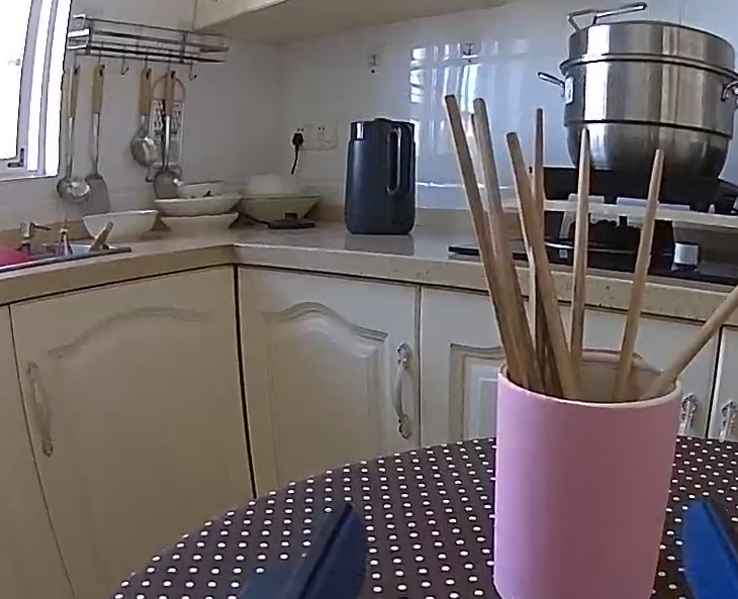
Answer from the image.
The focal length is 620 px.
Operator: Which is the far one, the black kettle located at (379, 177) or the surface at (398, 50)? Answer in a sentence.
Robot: The surface at (398, 50) is the farther one.
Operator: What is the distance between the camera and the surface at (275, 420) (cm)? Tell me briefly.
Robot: Around 111.4 centimeters.
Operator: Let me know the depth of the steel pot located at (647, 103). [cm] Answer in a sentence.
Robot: Its depth is about 77.7 centimeters.
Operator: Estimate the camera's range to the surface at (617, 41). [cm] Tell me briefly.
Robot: Approximately 78.5 centimeters.
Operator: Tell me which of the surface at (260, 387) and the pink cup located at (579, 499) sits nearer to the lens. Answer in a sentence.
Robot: It looks like the pink cup located at (579, 499) is nearer.
